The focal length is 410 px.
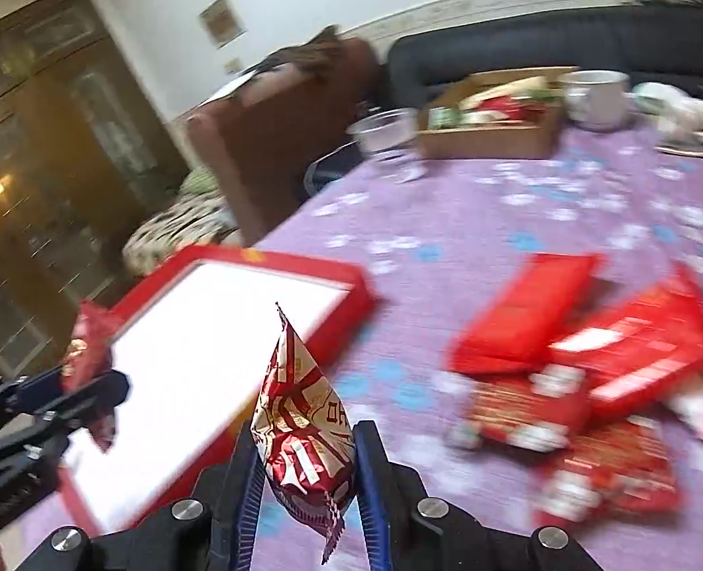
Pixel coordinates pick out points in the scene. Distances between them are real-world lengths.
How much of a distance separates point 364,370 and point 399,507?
0.591ft

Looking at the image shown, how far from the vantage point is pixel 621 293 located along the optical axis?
21.9 cm

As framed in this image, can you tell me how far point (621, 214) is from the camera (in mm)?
270

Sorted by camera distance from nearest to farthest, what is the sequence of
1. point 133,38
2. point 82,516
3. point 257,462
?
point 257,462
point 82,516
point 133,38

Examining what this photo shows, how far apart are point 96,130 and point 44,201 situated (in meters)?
0.69

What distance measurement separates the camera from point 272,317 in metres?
0.33

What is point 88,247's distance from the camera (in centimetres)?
261.2

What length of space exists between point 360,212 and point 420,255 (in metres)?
0.12

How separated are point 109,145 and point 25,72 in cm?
98.9

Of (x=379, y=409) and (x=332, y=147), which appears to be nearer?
(x=379, y=409)

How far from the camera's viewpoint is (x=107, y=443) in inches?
6.69

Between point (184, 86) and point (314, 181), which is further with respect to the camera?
point (184, 86)

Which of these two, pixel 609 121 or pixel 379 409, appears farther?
pixel 609 121

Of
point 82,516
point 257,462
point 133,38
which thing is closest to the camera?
point 257,462

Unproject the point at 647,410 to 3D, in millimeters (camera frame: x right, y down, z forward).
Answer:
(140, 52, 147)

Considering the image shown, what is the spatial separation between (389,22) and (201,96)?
65.91 inches

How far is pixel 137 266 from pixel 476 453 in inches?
104.33

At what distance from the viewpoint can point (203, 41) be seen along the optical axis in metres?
2.26

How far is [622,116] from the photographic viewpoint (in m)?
0.39

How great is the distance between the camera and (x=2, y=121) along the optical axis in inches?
76.67

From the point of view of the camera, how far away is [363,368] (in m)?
0.26

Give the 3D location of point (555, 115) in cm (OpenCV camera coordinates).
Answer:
(25.2, -21.0, 42.2)

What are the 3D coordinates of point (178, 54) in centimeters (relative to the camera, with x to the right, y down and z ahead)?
(-119.4, -174.0, 244.8)
